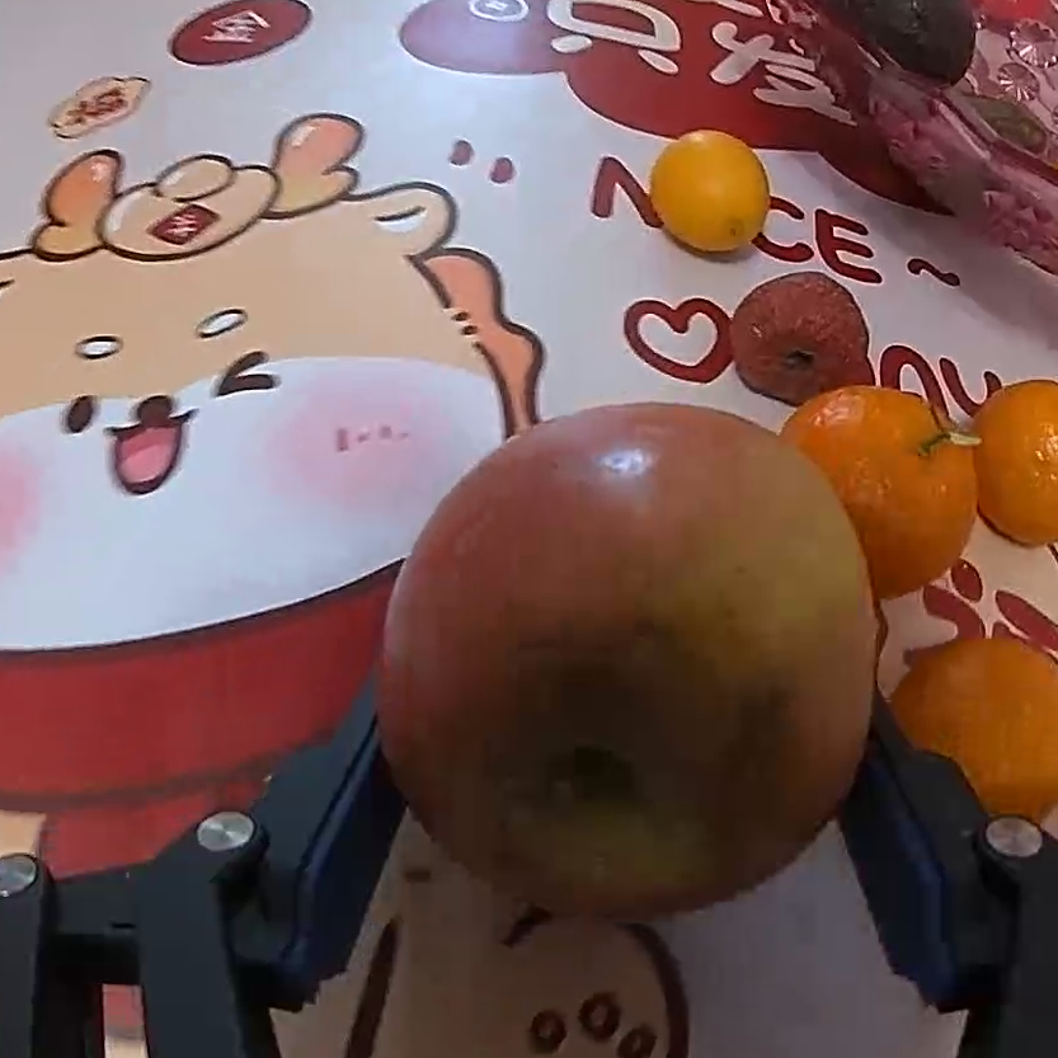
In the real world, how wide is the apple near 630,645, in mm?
Looks like 55 millimeters.
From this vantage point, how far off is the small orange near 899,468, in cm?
Maybe 13.9 centimeters.
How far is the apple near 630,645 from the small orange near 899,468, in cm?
roughly 8.6 centimeters
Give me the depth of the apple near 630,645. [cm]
Its depth is about 7.3 centimeters.
